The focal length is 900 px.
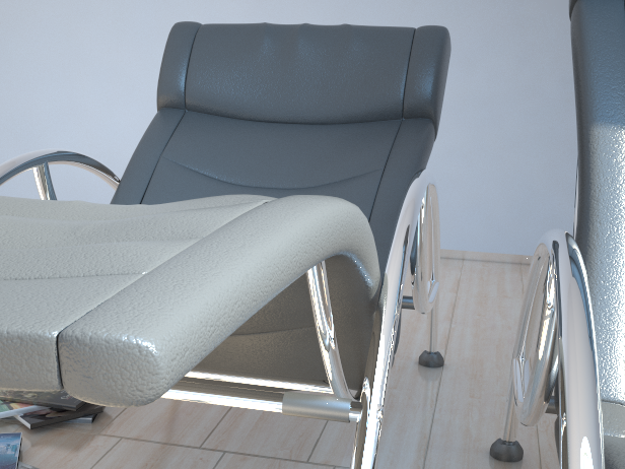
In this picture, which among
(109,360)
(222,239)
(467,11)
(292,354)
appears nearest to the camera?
(109,360)

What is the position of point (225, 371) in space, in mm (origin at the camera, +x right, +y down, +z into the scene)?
(-128, 202, 1316)

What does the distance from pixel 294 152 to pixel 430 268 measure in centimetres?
48

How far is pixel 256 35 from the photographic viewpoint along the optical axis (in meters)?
2.36

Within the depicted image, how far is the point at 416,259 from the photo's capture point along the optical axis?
1755 millimetres

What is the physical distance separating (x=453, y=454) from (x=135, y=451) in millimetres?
719

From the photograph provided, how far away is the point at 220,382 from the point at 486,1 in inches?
110

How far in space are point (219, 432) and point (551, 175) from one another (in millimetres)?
2394

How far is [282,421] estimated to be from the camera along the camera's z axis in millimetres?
2181

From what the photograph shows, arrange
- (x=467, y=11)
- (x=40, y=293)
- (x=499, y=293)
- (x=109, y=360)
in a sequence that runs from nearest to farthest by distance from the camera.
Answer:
(x=109, y=360), (x=40, y=293), (x=499, y=293), (x=467, y=11)

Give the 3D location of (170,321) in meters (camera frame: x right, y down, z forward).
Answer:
(-0.09, 0.06, 0.59)

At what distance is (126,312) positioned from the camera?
589 mm

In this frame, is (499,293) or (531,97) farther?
(531,97)

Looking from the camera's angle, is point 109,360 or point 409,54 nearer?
point 109,360

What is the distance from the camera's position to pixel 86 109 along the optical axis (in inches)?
172

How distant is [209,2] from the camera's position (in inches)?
164

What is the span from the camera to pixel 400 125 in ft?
7.66

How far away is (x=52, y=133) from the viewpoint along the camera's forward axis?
14.5 feet

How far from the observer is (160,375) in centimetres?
56

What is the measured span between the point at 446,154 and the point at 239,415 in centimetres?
218

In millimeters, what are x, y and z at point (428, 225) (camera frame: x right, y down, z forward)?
(273, -19, 2151)

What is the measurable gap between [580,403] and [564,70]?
3392 mm

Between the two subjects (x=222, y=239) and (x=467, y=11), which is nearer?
(x=222, y=239)
